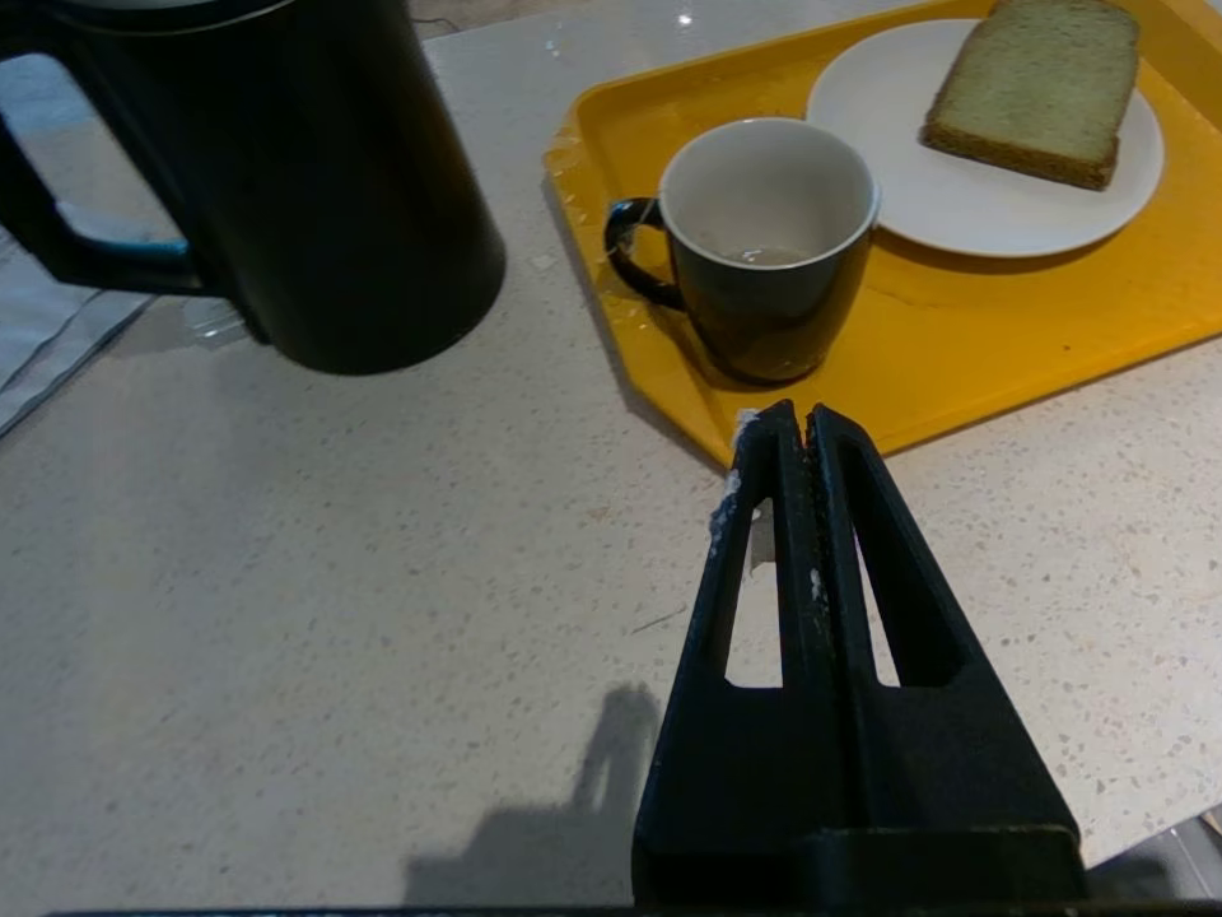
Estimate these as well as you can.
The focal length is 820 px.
Planning a pinch grasp: is the mug at (766,201) narrower than the 190 millimetres finger gap?
Yes

Depth estimate for the white plate, please. Reply in plain English.
The z-distance from the camera to the white plate is 464 millimetres.

Of the bread and the mug at (766,201), which lies nearer to the camera? Reply in plain English.
Between the mug at (766,201) and the bread, the nearer to the camera turns out to be the mug.

For this image, determine the depth of the yellow tray. Reply in plain English.
The camera sees the yellow tray at a depth of 430 millimetres.

How far is the yellow tray at (975,333) to the bread at (1026,112)? Reply in plain English.
The real-world distance between the yellow tray at (975,333) and the bread at (1026,112) is approximately 149 millimetres.

